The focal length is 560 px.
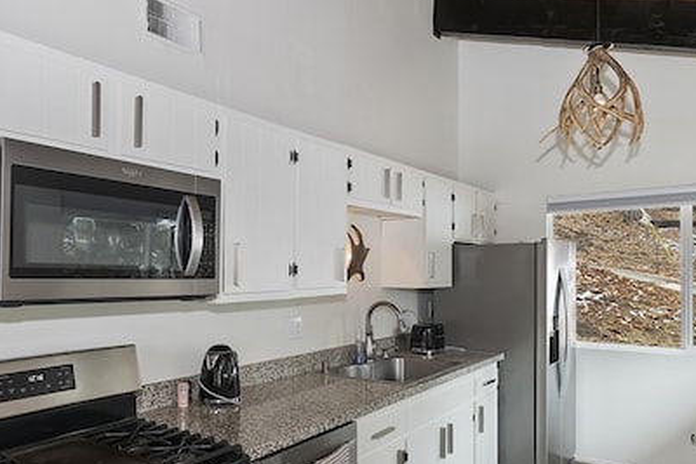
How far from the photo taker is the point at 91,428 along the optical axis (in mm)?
1859

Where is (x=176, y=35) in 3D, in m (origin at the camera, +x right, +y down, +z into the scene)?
(-0.77, -0.87, 2.52)

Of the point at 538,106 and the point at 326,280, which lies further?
the point at 538,106

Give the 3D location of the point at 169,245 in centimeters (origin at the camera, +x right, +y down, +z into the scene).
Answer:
(-62, 5, 188)

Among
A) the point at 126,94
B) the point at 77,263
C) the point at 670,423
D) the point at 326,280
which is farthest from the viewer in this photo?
the point at 670,423

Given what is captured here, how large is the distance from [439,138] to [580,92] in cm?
162

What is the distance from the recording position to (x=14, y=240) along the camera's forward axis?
1.41m

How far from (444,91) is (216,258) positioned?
3461 millimetres

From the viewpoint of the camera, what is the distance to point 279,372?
9.52ft

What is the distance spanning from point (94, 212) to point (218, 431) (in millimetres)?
878

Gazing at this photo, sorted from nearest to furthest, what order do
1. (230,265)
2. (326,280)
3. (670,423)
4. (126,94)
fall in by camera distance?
(126,94), (230,265), (326,280), (670,423)

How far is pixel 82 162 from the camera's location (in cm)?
160

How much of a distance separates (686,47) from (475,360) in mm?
2464

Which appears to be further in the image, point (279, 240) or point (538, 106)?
point (538, 106)

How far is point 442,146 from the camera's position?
4935 millimetres

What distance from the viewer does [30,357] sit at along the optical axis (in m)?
1.76

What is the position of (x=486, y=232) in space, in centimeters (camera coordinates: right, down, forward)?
(112, 2, 480)

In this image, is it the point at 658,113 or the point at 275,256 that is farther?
the point at 658,113

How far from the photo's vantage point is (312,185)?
2716 mm

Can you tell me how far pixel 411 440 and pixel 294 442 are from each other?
1000 mm

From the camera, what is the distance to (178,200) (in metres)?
1.91

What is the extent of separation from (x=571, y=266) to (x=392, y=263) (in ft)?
5.12

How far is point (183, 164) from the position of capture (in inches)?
80.0
